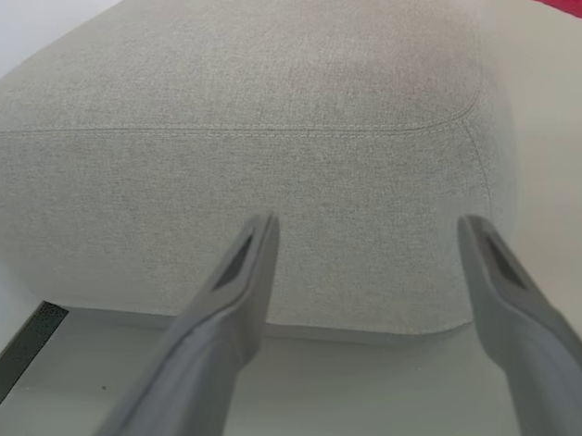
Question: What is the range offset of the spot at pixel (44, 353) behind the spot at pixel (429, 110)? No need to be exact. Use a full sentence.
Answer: The spot at pixel (44, 353) is more remote from the camera than the spot at pixel (429, 110) by 335 mm.

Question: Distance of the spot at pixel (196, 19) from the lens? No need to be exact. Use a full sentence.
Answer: Seen from the camera, the spot at pixel (196, 19) lies at a depth of 476 mm.

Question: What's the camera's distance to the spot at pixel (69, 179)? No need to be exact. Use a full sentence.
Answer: The depth at the spot at pixel (69, 179) is 430 mm.

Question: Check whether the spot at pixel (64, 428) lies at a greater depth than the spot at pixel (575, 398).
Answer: Yes

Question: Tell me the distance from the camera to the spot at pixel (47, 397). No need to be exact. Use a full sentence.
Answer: The spot at pixel (47, 397) lies at roughly 610 mm from the camera.

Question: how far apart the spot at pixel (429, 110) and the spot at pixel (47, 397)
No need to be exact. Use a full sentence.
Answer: Measured point to point, the spot at pixel (429, 110) and the spot at pixel (47, 397) are 569 mm apart.

